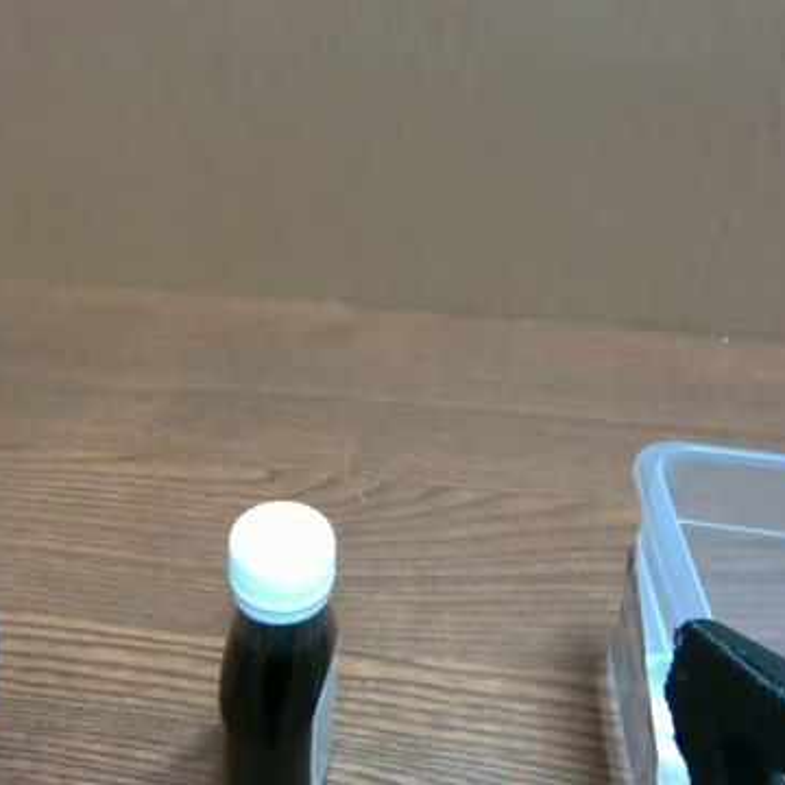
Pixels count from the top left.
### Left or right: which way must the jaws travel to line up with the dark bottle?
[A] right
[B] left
[B] left

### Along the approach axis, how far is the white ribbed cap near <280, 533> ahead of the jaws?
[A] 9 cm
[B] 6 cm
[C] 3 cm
[A] 9 cm

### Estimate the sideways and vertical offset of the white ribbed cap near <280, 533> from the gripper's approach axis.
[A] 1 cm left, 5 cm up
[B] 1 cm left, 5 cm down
[B] 1 cm left, 5 cm down

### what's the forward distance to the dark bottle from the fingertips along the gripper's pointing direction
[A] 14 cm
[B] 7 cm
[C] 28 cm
[B] 7 cm

